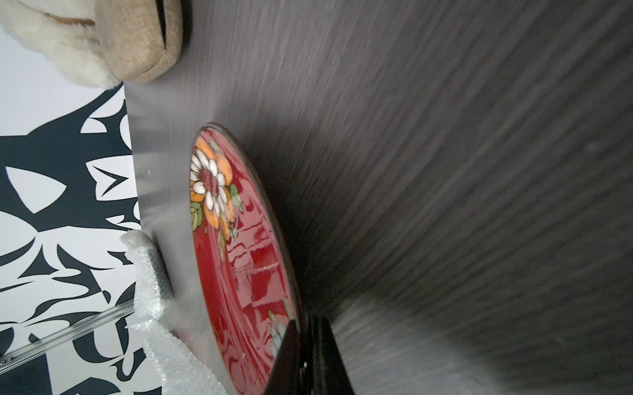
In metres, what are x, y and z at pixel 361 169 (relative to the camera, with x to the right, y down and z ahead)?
(0.016, -0.009, 0.085)

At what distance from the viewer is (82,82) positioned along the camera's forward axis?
265 mm

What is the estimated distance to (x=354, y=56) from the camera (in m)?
0.077

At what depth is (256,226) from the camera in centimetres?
12.5

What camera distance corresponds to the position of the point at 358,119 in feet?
0.264

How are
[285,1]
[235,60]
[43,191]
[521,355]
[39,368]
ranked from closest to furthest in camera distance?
[521,355] → [285,1] → [235,60] → [43,191] → [39,368]

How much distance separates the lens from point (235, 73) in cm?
13.3

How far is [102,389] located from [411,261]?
3.895ft

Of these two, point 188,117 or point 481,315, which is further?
point 188,117

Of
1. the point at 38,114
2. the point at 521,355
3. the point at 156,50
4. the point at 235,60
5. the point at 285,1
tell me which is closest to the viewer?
the point at 521,355

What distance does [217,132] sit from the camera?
12.4 cm

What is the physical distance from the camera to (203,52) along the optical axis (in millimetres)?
160

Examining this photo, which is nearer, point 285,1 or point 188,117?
point 285,1

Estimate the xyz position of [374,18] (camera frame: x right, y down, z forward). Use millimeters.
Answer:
(17, -49, 69)

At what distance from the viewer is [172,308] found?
1.610 feet

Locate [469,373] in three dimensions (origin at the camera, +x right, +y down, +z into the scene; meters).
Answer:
(0.046, 0.049, 0.072)

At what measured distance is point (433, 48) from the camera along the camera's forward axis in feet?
0.196

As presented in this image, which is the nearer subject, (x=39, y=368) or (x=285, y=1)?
(x=285, y=1)

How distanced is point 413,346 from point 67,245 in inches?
31.60

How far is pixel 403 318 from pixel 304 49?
101 mm

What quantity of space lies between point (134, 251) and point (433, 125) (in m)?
0.545

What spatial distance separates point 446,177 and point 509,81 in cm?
2.4

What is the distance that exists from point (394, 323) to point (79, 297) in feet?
3.340
